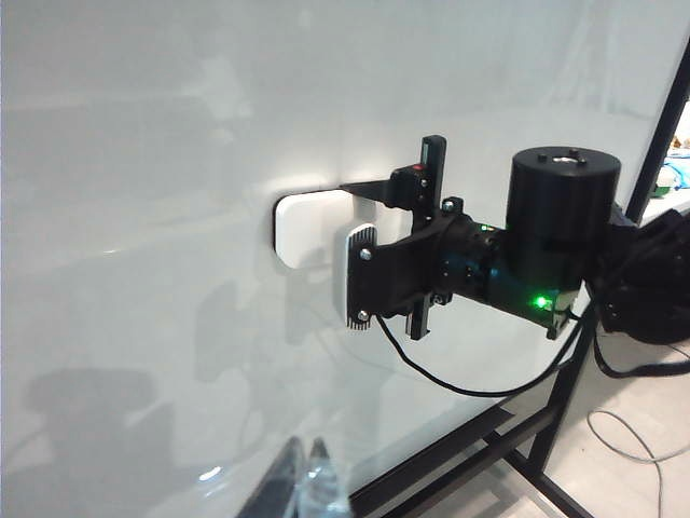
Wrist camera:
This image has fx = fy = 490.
From where the picture was taken, the spot at <208, 275> is about 0.391 meters away.
From where the picture was taken, the spot at <597, 145> is about 0.673 meters away.
From where the picture was taken, the spot at <381, 478> is about 0.726 meters away.
From where the picture was taken, the spot at <605, 449> is about 1.560 meters away.
